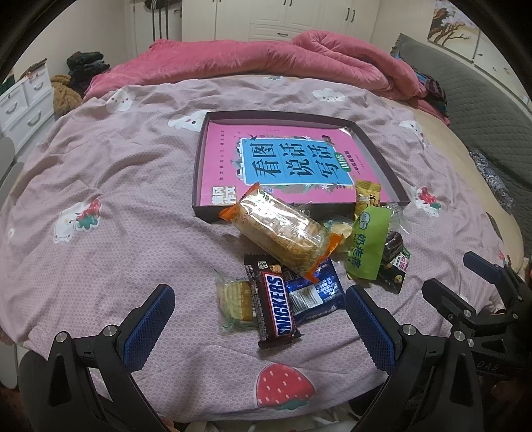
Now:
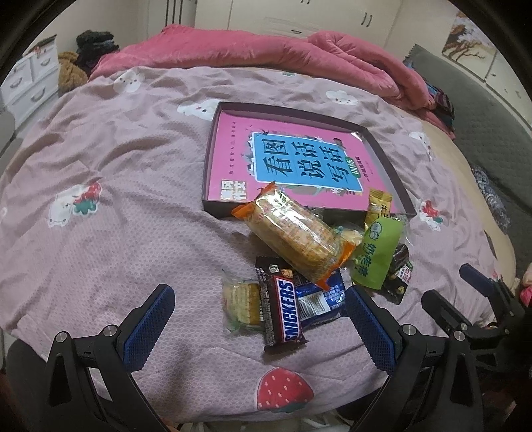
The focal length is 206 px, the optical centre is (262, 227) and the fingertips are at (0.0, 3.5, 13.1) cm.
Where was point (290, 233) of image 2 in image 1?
[274, 229]
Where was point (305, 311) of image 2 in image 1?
[297, 305]
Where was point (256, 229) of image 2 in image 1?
[243, 229]
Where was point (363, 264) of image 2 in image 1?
[355, 255]
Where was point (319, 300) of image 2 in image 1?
[311, 294]
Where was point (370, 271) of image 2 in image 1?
[363, 262]
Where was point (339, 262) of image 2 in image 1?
[326, 253]
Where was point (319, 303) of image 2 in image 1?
[311, 297]
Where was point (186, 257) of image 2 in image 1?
[181, 261]
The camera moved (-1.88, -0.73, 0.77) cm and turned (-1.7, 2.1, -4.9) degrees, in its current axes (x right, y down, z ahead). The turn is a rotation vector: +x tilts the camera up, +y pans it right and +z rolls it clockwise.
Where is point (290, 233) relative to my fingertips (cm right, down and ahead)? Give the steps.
Same point in image 1: (274, 229)
Lens distortion: small
Corrected for the turn = (274, 229) rotated by (1.7, -2.1, 4.9) degrees = (266, 224)
Disparity in x = 266 - 290 = -24 px
Pixels from centre = 266 - 262 = 4 px
Depth = (focal length × move right - pixels from centre × move ahead) / disparity = (206 × (-1.88) - 4 × 0.77) / (-24) = (-387.28 - 3.08) / (-24) = -390.36 / (-24) = 16.3 cm
Right of the camera = (x - centre x) × depth / focal length = (290 - 262) × 16.3 / 206 = 2.2 cm
Down from the camera = (y - centre y) × depth / focal length = (233 - 227) × 16.3 / 206 = 0.5 cm
Offset = (right, down, depth) - fingertips = (2.2, 0.5, 16.3) - (0.0, 3.5, 13.1) = (2.2, -3.0, 3.2) cm
Between the fingers? no
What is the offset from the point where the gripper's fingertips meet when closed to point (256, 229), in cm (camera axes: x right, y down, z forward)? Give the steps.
Same point in image 1: (243, 229)
Lens distortion: small
Corrected for the turn = (243, 229) rotated by (1.7, -2.1, 4.9) degrees = (236, 221)
Disparity in x = 236 - 256 = -20 px
Pixels from centre = 236 - 262 = -26 px
Depth = (focal length × move right - pixels from centre × move ahead) / disparity = (206 × (-1.88) - (-26) × 0.77) / (-20) = (-387.28 - (-20.02)) / (-20) = -367.26 / (-20) = 18.4 cm
Right of the camera = (x - centre x) × depth / focal length = (256 - 262) × 18.4 / 206 = -0.5 cm
Down from the camera = (y - centre y) × depth / focal length = (229 - 227) × 18.4 / 206 = 0.2 cm
Offset = (right, down, depth) - fingertips = (-0.5, 0.2, 18.4) - (0.0, 3.5, 13.1) = (-0.5, -3.3, 5.3) cm
Between the fingers? no
